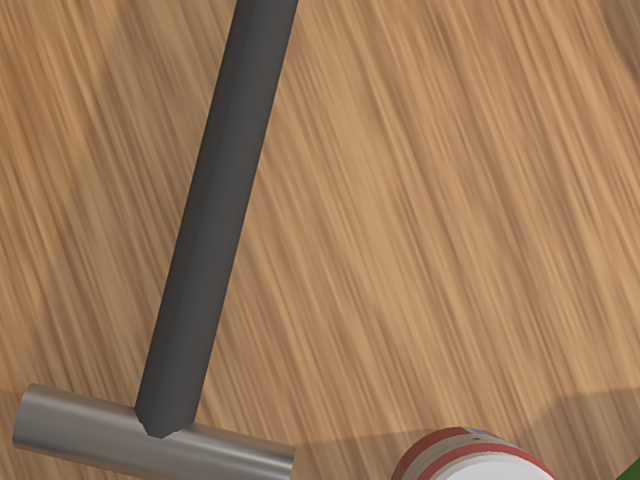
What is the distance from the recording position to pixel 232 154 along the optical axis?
1.587 ft

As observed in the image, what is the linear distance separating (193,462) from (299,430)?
0.164 ft

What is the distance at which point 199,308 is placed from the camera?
480mm

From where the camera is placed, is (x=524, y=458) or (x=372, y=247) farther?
(x=372, y=247)

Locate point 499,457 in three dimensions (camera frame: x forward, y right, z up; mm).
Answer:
(400, 59, -72)

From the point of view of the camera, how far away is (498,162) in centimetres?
50.9

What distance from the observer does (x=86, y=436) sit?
1.554 feet

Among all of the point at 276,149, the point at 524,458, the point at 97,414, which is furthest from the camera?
the point at 276,149

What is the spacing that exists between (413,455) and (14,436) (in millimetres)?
157

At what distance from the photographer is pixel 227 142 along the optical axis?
19.06 inches

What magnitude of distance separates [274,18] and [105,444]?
0.183m

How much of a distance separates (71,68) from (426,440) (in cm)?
21.5

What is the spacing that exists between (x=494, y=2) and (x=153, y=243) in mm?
177

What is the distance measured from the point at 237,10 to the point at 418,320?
14.8 centimetres

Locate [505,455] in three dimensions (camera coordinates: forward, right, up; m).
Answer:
(0.401, 0.062, -0.072)

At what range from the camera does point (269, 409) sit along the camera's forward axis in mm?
501

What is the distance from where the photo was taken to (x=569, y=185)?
50.8 centimetres

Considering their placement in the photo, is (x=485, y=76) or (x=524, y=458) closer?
(x=524, y=458)

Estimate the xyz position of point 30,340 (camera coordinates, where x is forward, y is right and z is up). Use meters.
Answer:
(0.503, -0.121, -0.042)

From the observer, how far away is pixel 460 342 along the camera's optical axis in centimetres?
50.3

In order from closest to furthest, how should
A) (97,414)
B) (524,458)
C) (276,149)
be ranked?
(524,458) → (97,414) → (276,149)

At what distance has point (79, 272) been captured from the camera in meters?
0.505
